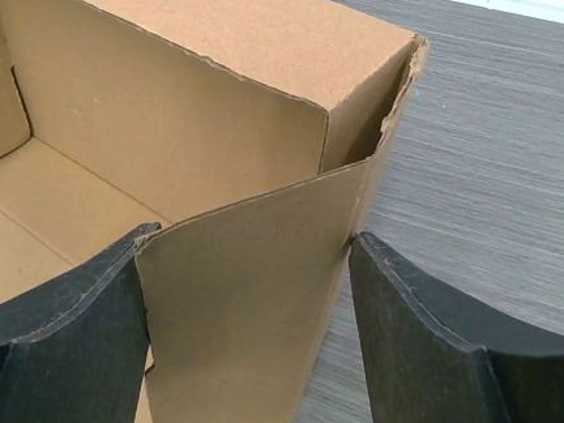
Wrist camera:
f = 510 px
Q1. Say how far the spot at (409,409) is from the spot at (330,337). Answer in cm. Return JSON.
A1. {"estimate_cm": 20.1}

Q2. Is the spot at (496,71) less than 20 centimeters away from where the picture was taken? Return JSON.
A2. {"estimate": false}

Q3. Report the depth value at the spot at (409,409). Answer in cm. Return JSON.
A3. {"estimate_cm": 9.3}

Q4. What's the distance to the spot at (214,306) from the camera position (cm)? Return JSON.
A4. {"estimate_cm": 14.1}

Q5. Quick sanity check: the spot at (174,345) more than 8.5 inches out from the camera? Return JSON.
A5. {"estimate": false}

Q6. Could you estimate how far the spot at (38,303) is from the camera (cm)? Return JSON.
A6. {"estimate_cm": 8.8}

